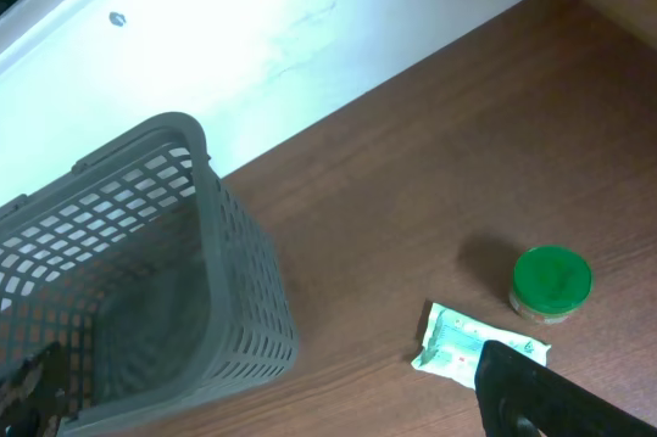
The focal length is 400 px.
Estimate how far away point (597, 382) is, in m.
0.406
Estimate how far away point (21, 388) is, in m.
0.076
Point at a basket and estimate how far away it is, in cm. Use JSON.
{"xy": [117, 265], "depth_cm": 65.1}
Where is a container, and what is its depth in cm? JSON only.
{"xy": [554, 274], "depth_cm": 39.0}
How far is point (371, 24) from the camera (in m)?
0.582
